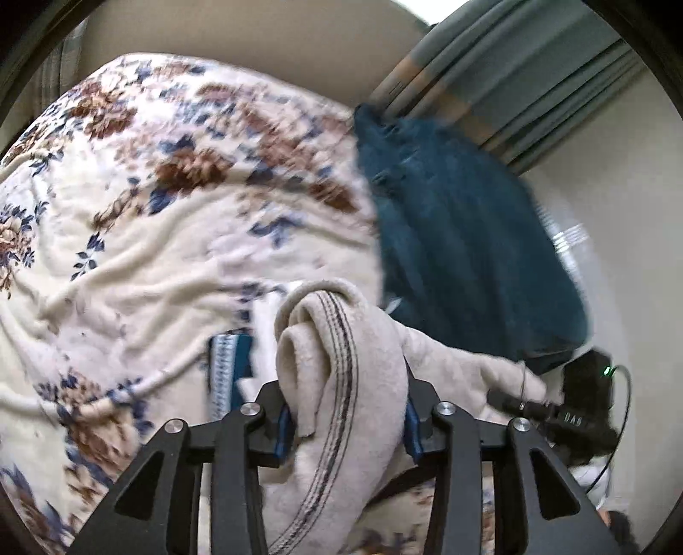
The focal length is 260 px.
Question: Which is closest to the camera between the surface at <527, 113> and the surface at <543, 414>?
[A] the surface at <527, 113>
[B] the surface at <543, 414>
Answer: B

Question: Depth comparison between the surface at <516, 105> and the surface at <292, 410>: which is farther?
[A] the surface at <292, 410>
[B] the surface at <516, 105>
Answer: B

Question: Give me the depth of the surface at <449, 175>.
[A] 869 mm
[B] 1307 mm
[C] 578 mm
Answer: C

